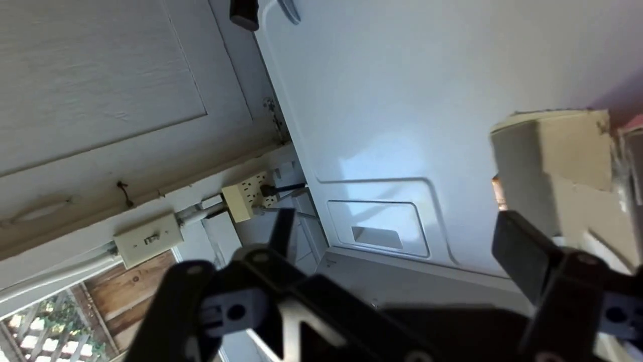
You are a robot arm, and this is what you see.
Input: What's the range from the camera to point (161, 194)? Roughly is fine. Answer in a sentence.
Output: Its depth is about 0.71 m.
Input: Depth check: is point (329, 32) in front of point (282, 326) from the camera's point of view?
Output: no
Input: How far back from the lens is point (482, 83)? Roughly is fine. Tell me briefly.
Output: Depth: 0.40 m.
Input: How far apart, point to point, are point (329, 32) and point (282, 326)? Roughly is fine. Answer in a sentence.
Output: My estimate is 0.52 m.
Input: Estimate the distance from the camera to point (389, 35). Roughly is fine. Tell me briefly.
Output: Approximately 0.47 m.
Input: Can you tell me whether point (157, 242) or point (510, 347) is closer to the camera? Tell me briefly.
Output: Looks like point (510, 347).
